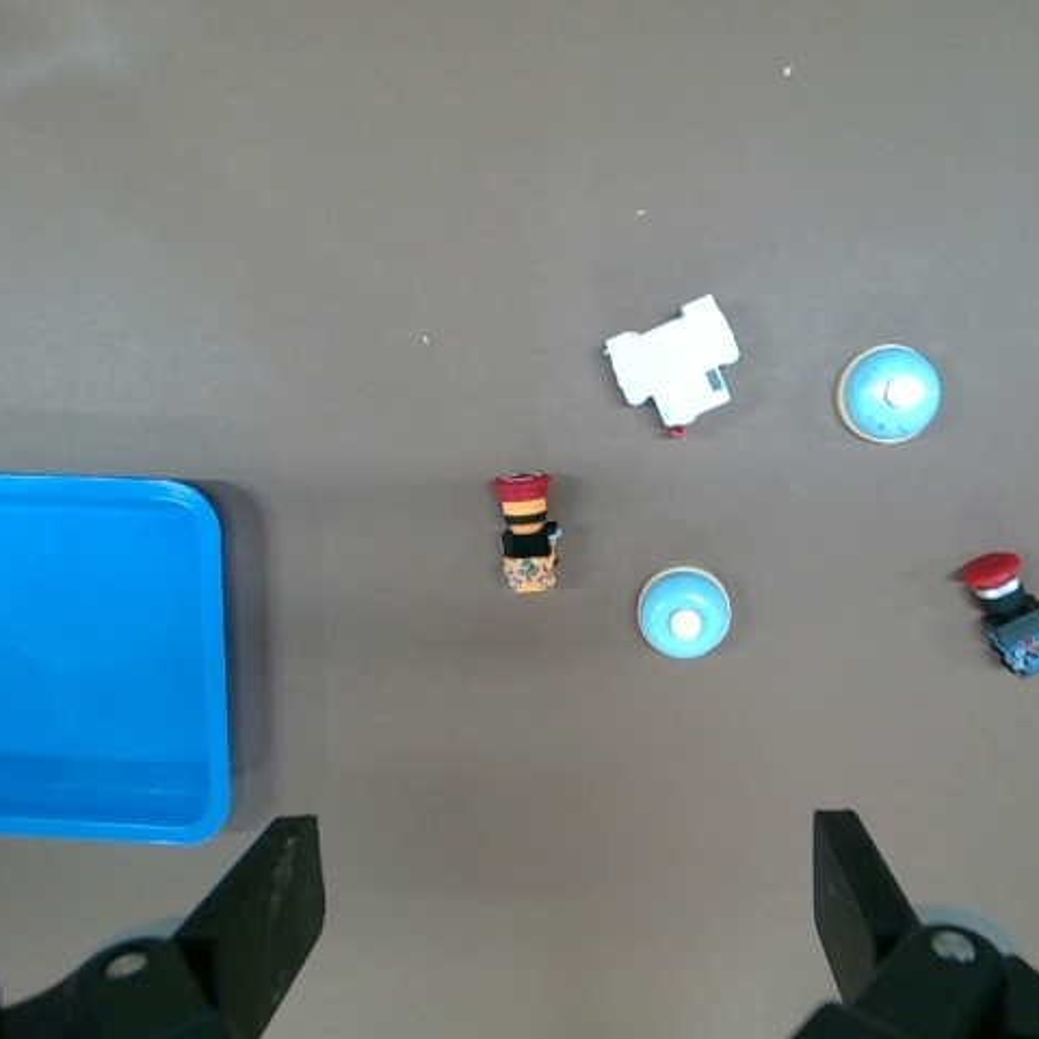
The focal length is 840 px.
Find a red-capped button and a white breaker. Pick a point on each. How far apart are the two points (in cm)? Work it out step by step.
Red-capped button: pixel (1005, 613), depth ~ 55.0 cm
White breaker: pixel (674, 362), depth ~ 52.9 cm
Gap in the image plane ~ 27.2 cm
Depth gap = 55.0 - 52.9 = 2.1 cm
Total distance = sqrt(gap in the image plane**2 + depth gap**2) = sqrt(27.2**2 + 2.1**2) = 27.3 cm
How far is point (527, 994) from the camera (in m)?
0.633
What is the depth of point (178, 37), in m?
0.552
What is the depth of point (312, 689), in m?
0.608
